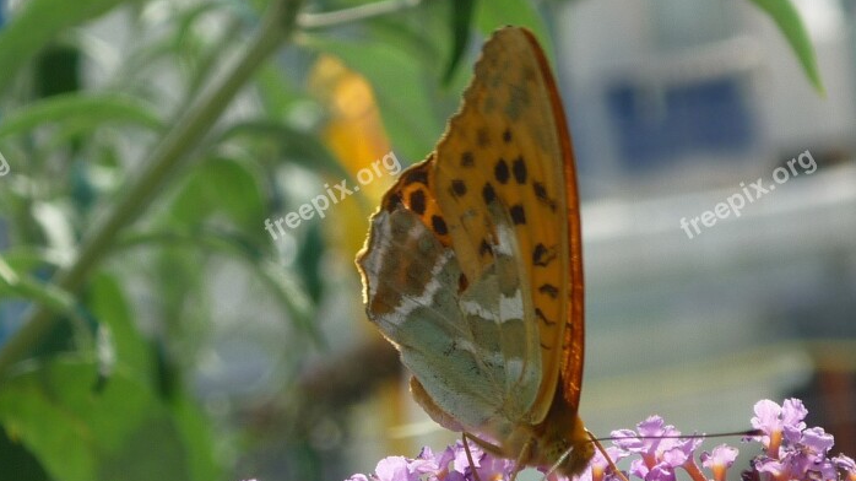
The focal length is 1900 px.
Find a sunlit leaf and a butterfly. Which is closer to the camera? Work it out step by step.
Sunlit leaf: at (88, 3), depth: about 20.6 cm
Butterfly: at (492, 266), depth: about 17.8 cm
Compare the depths: 17.8 < 20.6
Closer to the camera: butterfly
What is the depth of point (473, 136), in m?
0.172
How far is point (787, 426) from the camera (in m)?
0.165
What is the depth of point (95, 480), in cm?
21.1
